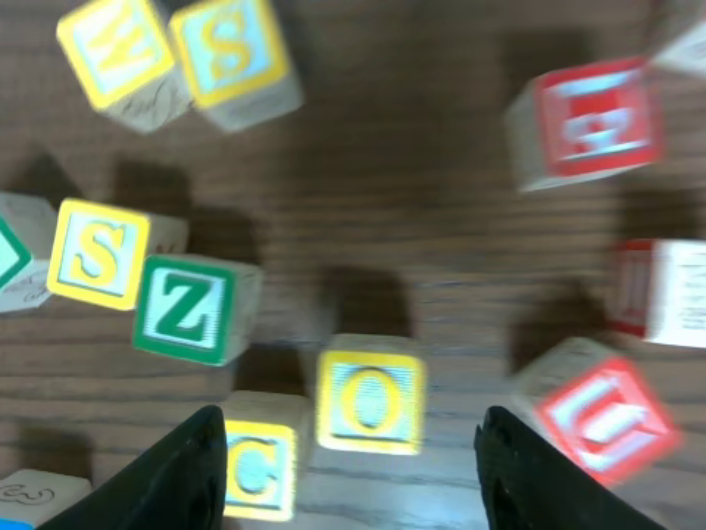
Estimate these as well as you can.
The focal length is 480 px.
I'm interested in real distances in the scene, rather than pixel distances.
**Question:** Compute the norm of the vector from point (x=171, y=312) to point (x=361, y=496).
**Answer:** 0.095 m

**Question:** Could you work out the distance between point (x=484, y=68) and point (x=222, y=424)?
**Answer:** 0.144 m

**Question:** Please compare point (x=484, y=68) and point (x=171, y=312) and say which is nearer to the camera.
**Answer:** point (x=171, y=312)

**Question:** What depth would a depth sensor at the camera report for point (x=111, y=215)?
**Answer:** 0.146 m

**Question:** does point (x=361, y=496) sit closer to the lens than point (x=222, y=424) does
**Answer:** no

**Question:** Tell me the distance from the viewpoint to point (x=252, y=224).
**Answer:** 0.174 m

